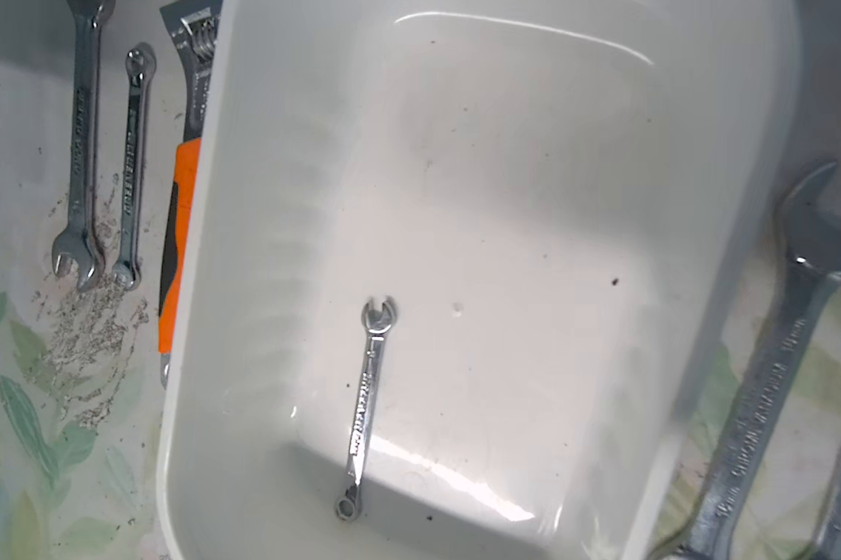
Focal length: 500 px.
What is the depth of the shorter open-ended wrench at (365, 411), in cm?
21.8
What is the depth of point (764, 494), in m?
0.192
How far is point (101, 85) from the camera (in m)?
0.257
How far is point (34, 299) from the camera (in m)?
0.285
